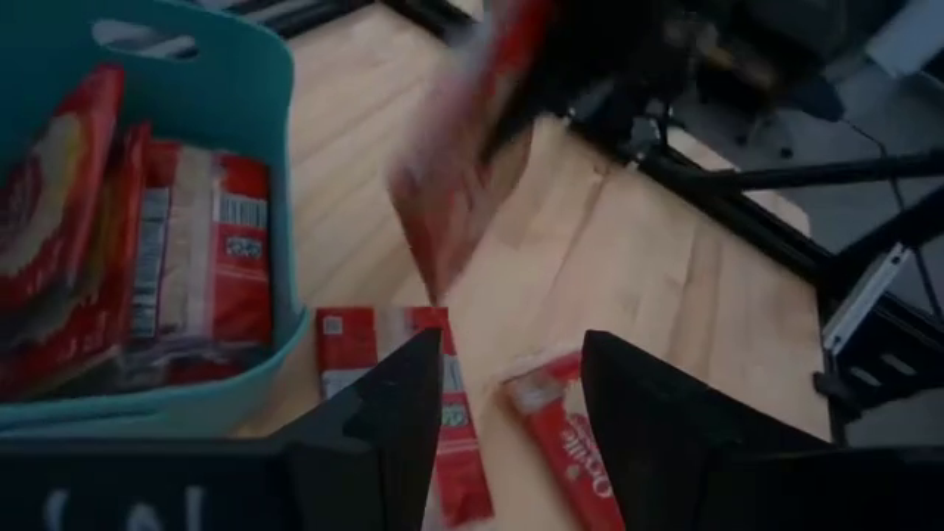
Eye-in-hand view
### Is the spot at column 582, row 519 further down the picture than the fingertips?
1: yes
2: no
1

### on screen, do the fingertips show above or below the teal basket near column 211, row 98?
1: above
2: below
2

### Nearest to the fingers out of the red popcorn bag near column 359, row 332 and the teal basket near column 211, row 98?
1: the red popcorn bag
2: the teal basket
1

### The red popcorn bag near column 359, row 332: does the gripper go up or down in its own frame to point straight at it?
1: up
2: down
2

